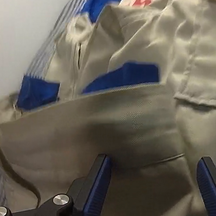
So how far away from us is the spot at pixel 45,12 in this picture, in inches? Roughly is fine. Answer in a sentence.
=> Looking through the camera, the spot at pixel 45,12 is about 24 in away.
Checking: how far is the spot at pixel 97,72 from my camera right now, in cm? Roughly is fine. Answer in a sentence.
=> The z-distance from the camera to the spot at pixel 97,72 is 25 cm.
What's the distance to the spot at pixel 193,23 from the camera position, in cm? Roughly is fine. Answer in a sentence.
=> Relative to the camera, the spot at pixel 193,23 sits at a depth of 19 cm.
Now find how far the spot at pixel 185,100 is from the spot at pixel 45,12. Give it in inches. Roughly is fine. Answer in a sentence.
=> A string stretched from the spot at pixel 45,12 to the spot at pixel 185,100 would measure 23 in.
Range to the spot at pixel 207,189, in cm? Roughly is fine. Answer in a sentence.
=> The spot at pixel 207,189 sits 9 cm from the camera.
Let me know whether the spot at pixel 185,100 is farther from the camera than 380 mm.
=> No
